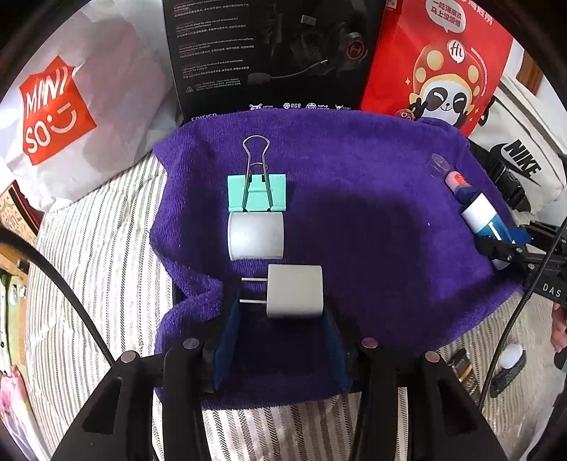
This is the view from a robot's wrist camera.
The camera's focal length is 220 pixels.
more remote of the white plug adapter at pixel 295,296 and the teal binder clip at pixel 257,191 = The teal binder clip.
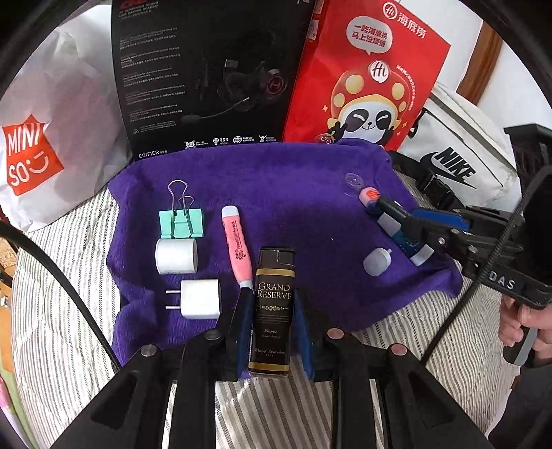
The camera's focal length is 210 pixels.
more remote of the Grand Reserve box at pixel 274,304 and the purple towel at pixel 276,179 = The purple towel.
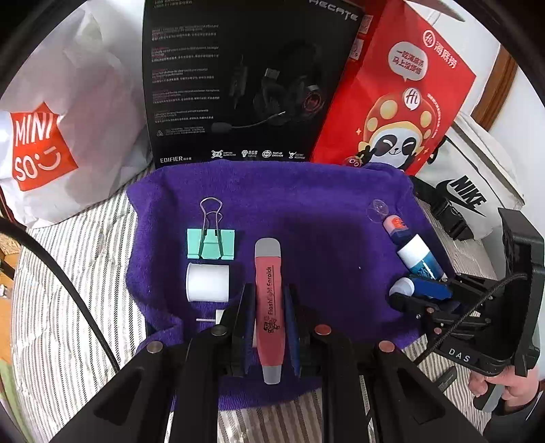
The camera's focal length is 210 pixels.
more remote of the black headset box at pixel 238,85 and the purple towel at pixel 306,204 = The purple towel.
